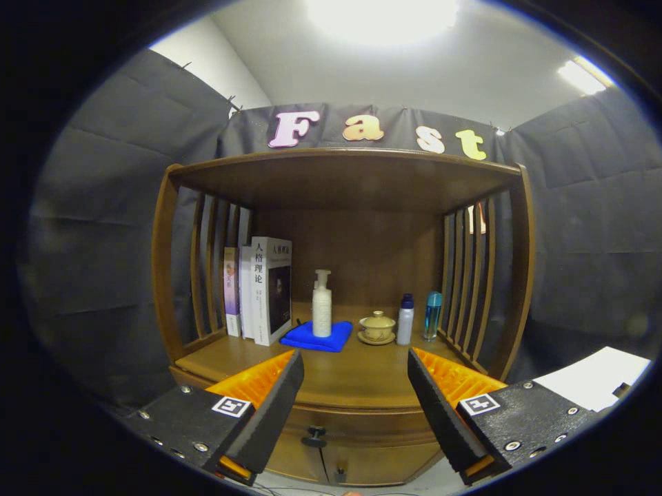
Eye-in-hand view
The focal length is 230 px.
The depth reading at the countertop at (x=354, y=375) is 0.326 m.
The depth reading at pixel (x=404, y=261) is 0.563 m.
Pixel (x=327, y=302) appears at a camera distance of 0.490 m.
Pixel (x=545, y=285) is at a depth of 0.646 m.
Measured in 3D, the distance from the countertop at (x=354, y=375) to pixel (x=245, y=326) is 0.270 m.
